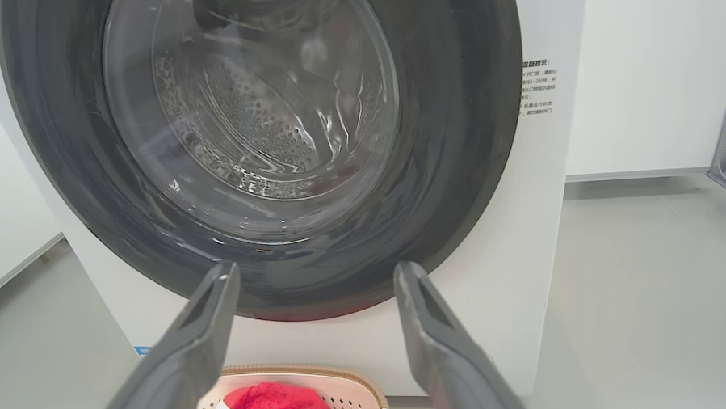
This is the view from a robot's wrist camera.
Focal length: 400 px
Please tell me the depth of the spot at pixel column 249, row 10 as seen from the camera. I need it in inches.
16.1 in

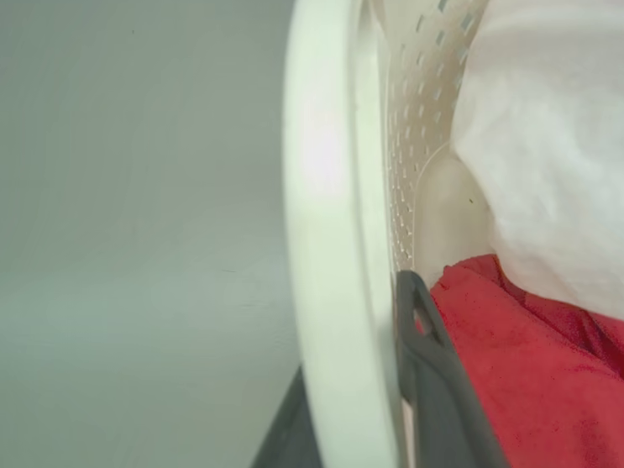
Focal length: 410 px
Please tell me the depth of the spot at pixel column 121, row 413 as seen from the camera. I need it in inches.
14.9 in

